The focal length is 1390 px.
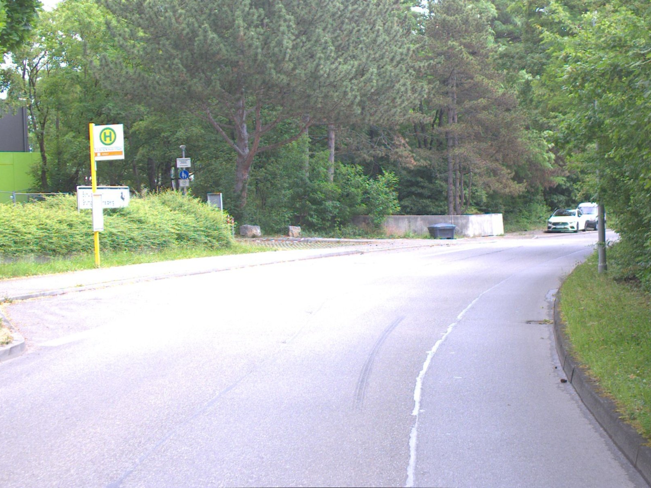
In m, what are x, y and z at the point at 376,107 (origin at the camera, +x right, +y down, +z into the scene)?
(2.03, -5.38, 55.14)

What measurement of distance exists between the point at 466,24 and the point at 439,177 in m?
9.85

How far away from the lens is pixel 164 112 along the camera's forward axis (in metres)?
56.5

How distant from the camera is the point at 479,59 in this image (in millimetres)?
68780

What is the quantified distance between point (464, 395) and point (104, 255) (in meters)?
23.4

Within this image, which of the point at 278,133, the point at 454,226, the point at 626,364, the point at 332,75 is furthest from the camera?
the point at 278,133

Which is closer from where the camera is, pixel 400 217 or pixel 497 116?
pixel 400 217

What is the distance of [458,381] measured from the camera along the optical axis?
1285 cm

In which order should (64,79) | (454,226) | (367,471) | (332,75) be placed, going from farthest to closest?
(64,79) > (454,226) > (332,75) > (367,471)

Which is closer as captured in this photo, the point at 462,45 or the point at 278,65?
the point at 278,65

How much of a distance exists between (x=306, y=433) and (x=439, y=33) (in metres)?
64.2

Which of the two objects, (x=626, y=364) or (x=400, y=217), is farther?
(x=400, y=217)

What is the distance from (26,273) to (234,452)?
20.5 metres

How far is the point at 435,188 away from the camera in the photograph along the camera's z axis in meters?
75.4

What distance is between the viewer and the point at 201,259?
37111 millimetres

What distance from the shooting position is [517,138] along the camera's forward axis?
70.3 metres

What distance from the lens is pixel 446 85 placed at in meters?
65.0

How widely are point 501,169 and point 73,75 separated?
23204 millimetres

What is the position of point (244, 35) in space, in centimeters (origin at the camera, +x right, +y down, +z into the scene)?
(-301, -771, 5189)

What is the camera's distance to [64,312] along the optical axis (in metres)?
20.0

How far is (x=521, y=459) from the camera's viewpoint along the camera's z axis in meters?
8.85

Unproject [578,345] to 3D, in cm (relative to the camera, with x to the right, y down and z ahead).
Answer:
(259, 103, 1425)

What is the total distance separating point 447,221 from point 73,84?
22404mm
